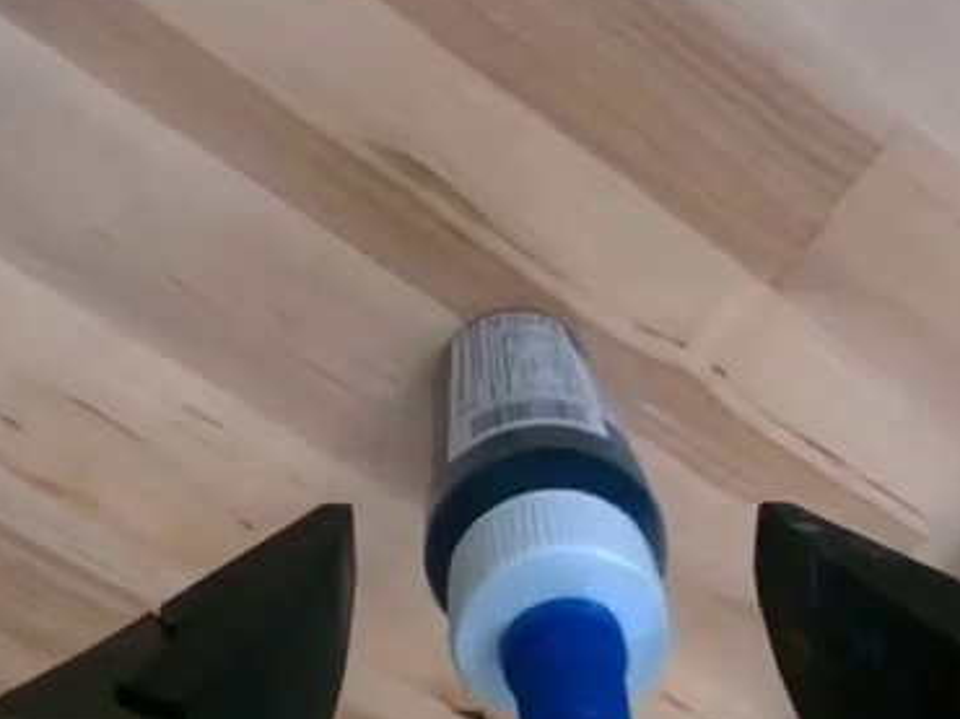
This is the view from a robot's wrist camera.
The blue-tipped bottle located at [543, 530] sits 10 mm from the gripper's fingertips.
